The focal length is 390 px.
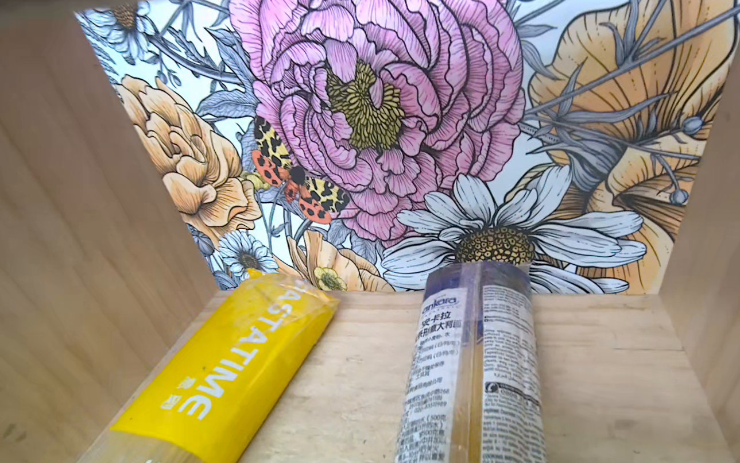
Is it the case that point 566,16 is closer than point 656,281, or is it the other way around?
point 566,16

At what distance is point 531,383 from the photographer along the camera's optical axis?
19.0cm

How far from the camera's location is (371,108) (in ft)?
1.559

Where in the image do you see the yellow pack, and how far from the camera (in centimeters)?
(214, 404), 22.2 centimeters

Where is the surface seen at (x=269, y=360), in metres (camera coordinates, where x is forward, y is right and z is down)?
(0.252, -0.064, 0.080)

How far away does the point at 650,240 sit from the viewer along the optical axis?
0.387 metres

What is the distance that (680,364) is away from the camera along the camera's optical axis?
0.675 ft

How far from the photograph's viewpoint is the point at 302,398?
25.1cm

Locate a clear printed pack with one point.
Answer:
[468, 404]

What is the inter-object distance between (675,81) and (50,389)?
0.504 m

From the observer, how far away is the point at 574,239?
1.398 feet

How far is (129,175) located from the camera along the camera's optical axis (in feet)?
1.003

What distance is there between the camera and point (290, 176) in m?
0.584

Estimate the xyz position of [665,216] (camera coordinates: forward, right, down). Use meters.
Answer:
(0.371, 0.308, -0.015)

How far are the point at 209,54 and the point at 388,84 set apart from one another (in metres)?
0.239

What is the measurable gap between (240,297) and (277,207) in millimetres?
334

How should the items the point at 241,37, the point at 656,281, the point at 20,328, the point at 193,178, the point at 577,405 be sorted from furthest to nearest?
the point at 193,178
the point at 241,37
the point at 656,281
the point at 20,328
the point at 577,405

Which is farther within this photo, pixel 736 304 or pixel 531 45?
pixel 531 45

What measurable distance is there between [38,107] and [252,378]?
0.186 metres
